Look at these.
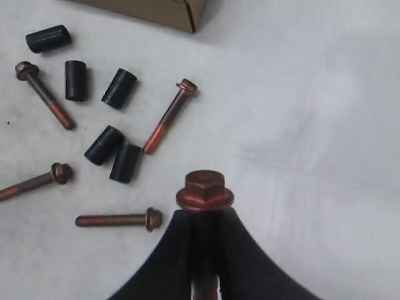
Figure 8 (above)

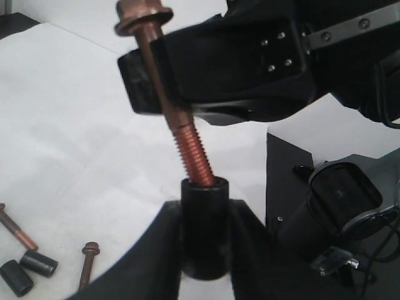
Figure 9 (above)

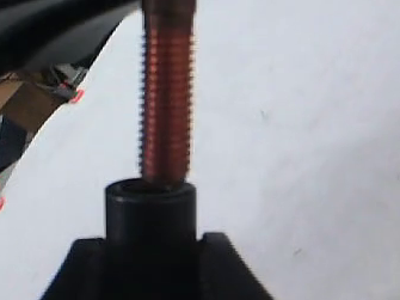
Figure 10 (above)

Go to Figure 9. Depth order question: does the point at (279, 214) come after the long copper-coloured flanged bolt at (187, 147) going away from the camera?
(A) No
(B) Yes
B
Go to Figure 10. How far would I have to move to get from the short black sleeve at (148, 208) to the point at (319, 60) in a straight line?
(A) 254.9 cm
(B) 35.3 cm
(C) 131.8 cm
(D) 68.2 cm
B
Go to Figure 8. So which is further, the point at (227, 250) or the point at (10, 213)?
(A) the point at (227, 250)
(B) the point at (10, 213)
B
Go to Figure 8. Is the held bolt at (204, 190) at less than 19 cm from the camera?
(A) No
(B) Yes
B
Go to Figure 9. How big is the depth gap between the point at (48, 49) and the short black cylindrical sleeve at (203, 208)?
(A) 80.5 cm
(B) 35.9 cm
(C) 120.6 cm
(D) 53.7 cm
D
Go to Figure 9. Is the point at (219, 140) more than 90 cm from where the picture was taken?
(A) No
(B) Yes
A
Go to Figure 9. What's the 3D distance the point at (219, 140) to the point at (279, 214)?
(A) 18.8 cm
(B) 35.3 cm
A
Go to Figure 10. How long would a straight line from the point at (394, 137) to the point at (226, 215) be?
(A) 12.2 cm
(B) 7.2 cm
A
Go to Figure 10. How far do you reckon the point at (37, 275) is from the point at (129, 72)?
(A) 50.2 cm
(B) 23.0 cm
B
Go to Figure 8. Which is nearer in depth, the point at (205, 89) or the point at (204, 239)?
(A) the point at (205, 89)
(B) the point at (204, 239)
B
